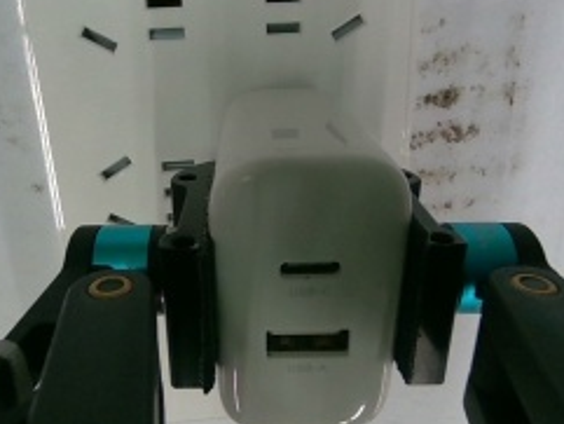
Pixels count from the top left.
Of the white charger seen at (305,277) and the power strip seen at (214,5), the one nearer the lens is the white charger.
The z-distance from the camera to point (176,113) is 4.4 inches.
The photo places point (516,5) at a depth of 5.8 inches.
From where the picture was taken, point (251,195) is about 3.0 inches away.
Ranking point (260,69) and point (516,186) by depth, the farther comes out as point (516,186).
